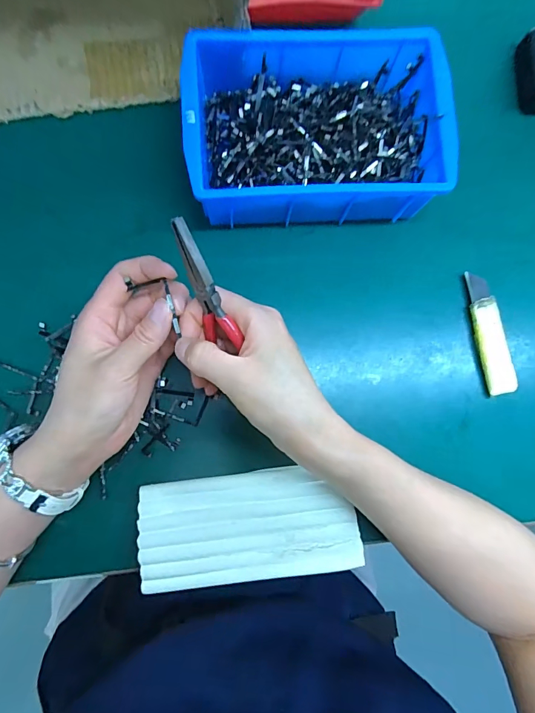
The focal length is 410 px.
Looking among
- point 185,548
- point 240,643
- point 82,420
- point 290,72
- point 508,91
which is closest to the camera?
point 82,420

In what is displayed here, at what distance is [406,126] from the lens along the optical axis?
33.2 centimetres

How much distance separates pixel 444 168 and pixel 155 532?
35.1 centimetres

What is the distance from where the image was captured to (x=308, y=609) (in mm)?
351

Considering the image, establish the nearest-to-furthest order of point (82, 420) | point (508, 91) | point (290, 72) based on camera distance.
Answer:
point (82, 420), point (290, 72), point (508, 91)

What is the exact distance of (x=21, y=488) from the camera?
0.854 ft

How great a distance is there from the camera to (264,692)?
0.241 meters

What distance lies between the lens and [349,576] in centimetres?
43.8

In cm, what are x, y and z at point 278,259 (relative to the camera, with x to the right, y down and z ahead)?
(0.9, -8.3, 35.3)

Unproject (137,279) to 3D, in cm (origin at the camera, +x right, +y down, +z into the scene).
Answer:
(-8.6, -5.0, 27.0)

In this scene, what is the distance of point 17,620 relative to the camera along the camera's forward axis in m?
0.528

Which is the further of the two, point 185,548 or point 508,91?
point 508,91

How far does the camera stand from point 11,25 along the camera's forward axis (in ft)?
1.177

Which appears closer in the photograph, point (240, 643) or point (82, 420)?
point (82, 420)

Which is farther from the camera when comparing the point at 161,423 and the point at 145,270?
the point at 161,423

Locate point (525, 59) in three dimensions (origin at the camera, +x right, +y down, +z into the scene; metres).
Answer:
(0.242, -0.279, 0.384)

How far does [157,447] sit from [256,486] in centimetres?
8.5

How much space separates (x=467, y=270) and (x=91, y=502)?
14.46 inches

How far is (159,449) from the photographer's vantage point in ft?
1.076

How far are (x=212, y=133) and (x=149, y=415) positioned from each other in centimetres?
24.5

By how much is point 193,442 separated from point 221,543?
8.0 centimetres

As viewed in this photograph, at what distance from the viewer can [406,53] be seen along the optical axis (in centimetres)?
33.3

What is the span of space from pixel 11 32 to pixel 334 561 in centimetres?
52.2
